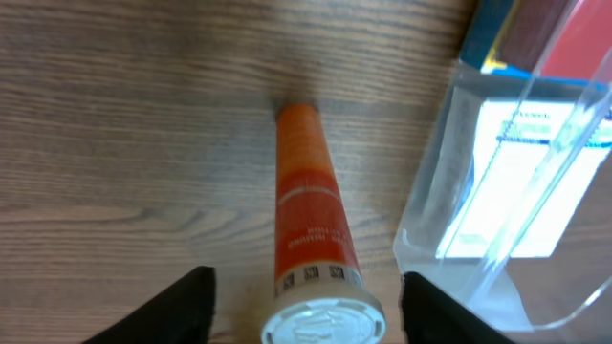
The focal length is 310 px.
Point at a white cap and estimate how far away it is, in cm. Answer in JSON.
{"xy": [328, 313], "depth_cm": 8.1}
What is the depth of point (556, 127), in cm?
16.3
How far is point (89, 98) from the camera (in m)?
0.183
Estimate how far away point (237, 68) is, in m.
0.178
